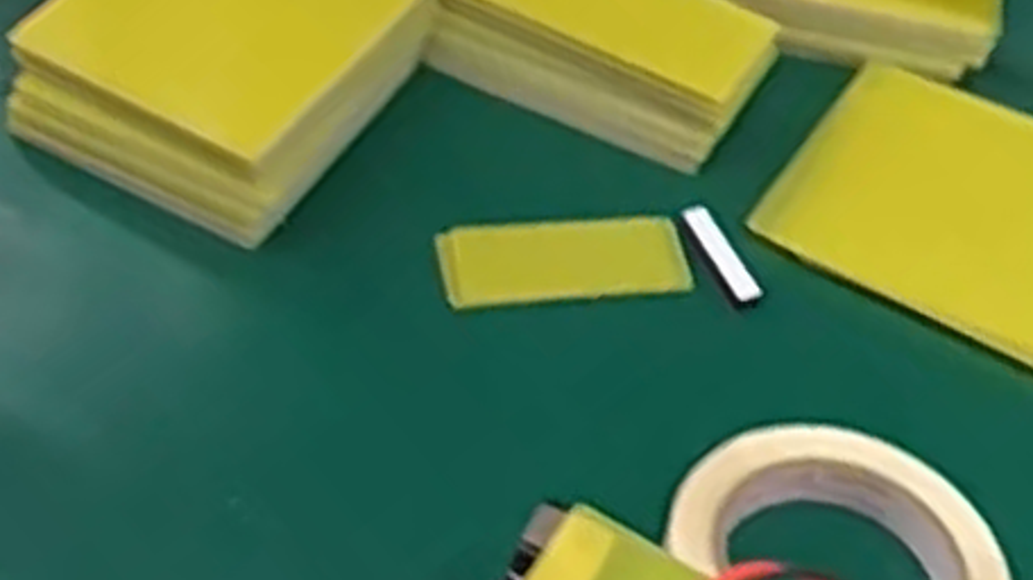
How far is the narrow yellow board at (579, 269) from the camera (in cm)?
62.9
